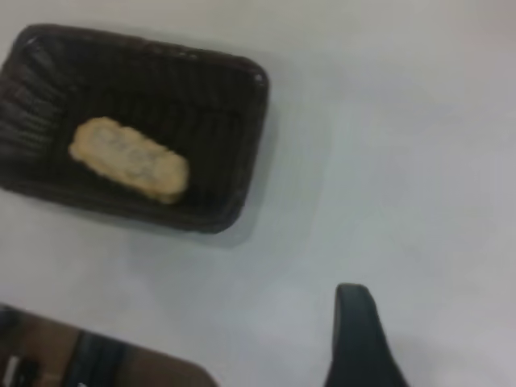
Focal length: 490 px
The range from the camera to the basket is 24.0 inches.
The range from the camera to the bread is 22.3 inches.
To grasp the bread, the gripper must open about 2.5 inches.
At full length, the bread measures close to 6.0 inches.
